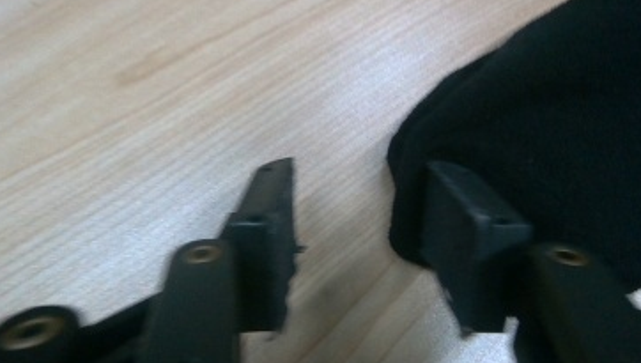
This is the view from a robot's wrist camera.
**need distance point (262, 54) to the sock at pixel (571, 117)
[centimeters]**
Around 10.1 centimeters.

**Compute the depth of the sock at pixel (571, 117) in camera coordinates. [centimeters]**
Around 11.5 centimeters.

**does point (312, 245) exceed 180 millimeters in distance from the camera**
Nope.

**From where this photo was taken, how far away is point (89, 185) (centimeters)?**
Around 11.9 centimeters.

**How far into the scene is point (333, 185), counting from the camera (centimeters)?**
Around 11.9 centimeters.

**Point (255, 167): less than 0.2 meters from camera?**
Yep.

